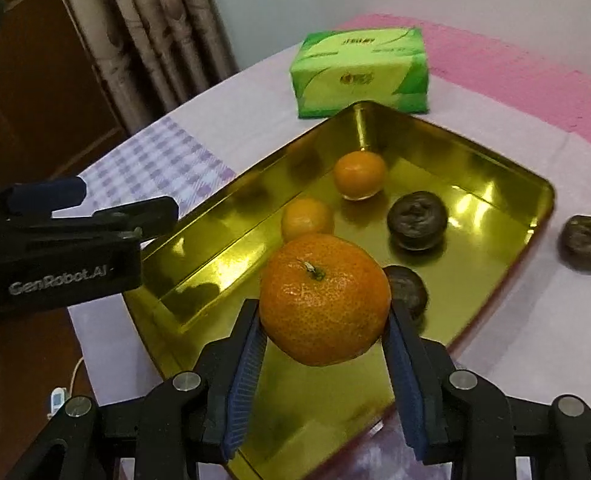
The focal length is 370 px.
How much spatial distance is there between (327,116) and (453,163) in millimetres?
155

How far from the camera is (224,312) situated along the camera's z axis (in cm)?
24.6

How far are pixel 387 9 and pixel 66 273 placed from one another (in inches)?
24.62

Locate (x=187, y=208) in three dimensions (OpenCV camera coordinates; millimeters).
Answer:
(-96, -27, 322)

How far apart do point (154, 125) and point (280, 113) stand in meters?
0.182

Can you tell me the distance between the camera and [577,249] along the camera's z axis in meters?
0.187

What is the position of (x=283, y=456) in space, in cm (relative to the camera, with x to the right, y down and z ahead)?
(-0.8, 11.7, 17.7)

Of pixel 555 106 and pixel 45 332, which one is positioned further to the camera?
pixel 45 332

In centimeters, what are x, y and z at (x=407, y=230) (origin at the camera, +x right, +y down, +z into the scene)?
(7.0, -0.5, 22.8)

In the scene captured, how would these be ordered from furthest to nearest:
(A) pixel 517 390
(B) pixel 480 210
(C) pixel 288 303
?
1. (B) pixel 480 210
2. (A) pixel 517 390
3. (C) pixel 288 303

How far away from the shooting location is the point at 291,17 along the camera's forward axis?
0.748 metres

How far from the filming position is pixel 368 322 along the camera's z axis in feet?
0.337

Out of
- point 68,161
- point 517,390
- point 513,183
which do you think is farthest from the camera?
point 68,161

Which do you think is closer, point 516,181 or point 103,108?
point 516,181

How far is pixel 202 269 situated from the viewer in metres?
0.272

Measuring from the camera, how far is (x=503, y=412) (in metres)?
0.064

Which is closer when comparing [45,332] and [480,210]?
[480,210]

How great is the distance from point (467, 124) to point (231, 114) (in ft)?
0.855

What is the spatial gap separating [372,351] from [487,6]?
0.467 meters

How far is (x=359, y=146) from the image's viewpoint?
1.013ft

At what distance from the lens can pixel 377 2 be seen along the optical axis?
21.03 inches

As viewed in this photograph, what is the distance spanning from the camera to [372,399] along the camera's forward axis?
0.187 meters
